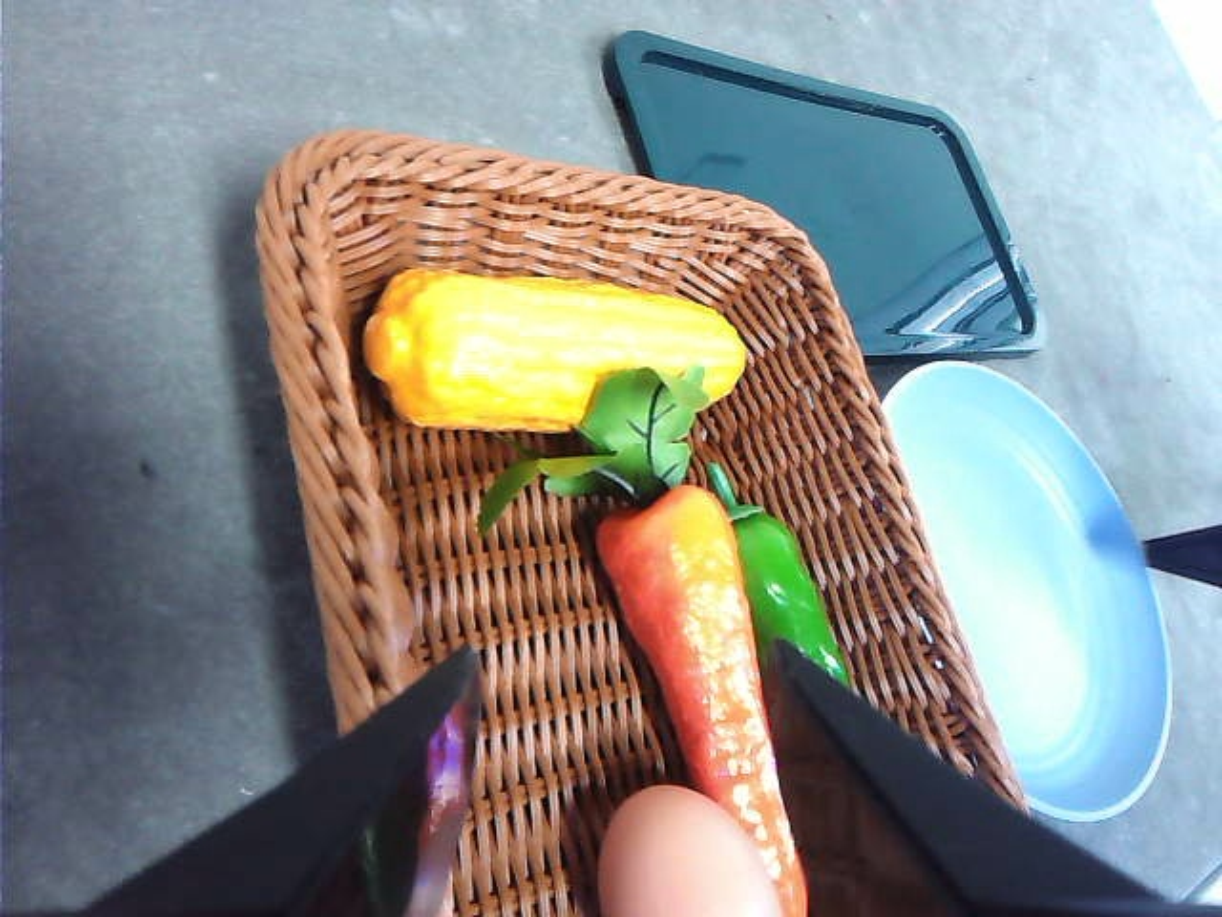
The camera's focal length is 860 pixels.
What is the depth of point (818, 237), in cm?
43.0
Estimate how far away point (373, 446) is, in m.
0.254
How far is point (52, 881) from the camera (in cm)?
18.7
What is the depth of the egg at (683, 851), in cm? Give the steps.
Actual size ≈ 4.2 cm
Opposite edges: (602, 851), (758, 851)
Size in pixels = 758 − 602 = 156 px
Distance from the camera = focal length × actual size ÷ size in pixels = 860 × 4.2 ÷ 156 = 23.2 cm
